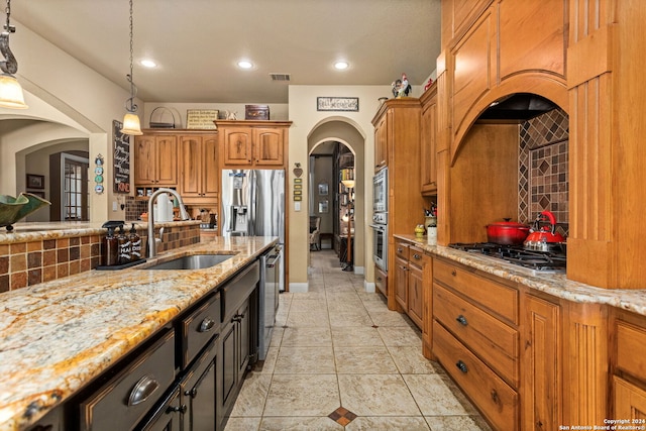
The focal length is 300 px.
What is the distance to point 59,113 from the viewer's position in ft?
13.9

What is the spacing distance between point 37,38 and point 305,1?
115 inches

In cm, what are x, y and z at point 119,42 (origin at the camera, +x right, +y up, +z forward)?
(-223, 189, 334)

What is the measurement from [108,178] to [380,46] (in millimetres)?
4051

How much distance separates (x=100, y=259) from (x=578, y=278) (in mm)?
1976

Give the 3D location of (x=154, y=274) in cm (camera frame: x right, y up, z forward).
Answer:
(-68, -24, 123)

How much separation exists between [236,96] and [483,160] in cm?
398

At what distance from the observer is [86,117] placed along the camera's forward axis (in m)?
3.90

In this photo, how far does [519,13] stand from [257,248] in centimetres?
202

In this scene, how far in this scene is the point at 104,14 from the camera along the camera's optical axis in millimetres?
2859

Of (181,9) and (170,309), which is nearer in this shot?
(170,309)

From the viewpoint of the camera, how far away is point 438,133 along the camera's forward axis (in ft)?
7.78

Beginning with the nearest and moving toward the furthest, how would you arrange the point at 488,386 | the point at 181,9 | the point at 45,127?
the point at 488,386 → the point at 181,9 → the point at 45,127

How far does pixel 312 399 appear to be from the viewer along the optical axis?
186 centimetres

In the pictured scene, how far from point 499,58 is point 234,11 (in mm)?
2345

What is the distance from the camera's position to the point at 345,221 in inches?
319

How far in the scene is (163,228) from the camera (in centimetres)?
200

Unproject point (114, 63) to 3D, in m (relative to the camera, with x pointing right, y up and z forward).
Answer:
(-2.60, 1.90, 3.80)

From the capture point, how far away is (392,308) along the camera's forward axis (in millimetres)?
3514

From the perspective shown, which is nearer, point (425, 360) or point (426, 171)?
point (425, 360)

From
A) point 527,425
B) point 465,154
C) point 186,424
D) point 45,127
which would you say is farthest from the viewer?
point 45,127

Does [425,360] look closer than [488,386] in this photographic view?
No

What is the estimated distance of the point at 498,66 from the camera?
1.68m
